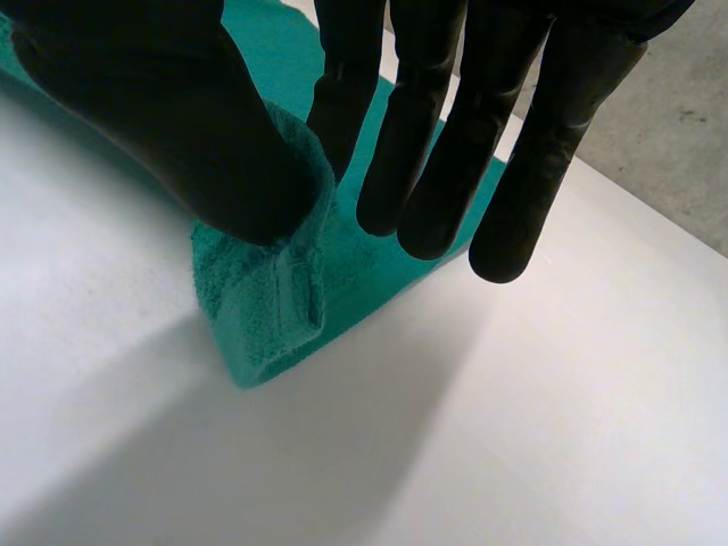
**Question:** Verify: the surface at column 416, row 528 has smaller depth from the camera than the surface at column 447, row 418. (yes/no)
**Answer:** Yes

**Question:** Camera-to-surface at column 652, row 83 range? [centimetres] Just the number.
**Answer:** 53.6

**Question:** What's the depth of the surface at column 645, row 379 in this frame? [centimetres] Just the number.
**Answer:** 24.3

